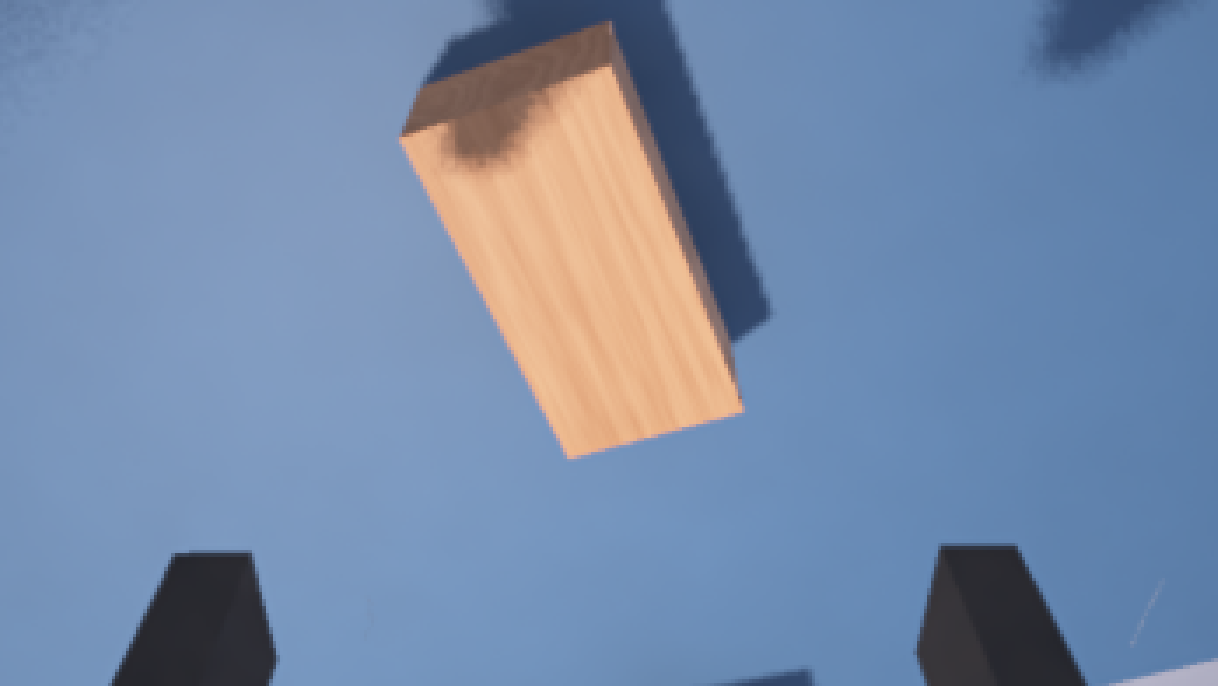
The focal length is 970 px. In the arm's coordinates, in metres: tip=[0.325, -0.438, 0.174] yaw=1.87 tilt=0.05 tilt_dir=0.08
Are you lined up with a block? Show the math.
Block: pixel (575, 239)
Spot straight below the gripper: (598, 276)
Offset right in the image ≈ -0.005 m
Offset up in the image ≈ 0.009 m
Image right, in the arm's axes = (cos(yaw), sin(yaw)) = (cos(1.87), sin(1.87)) = (-0.295, 0.956)
Image up, in the arm's axes = (-sin(yaw), cos(yaw)) = (-0.956, -0.295)
Move = offset right × image right + offset up × image up = -0.005 × (-0.295, 0.956) + 0.009 × (-0.956, -0.295) = (-0.007, -0.007) m
Goal = tip + move = (0.325, -0.438) + (-0.007, -0.007) = (0.318, -0.445) m
Distance to move = √((-0.007)² + (-0.007)²) = 0.010 m
Lined up (within 0.02 m)? 0.010 < 0.02, so yes
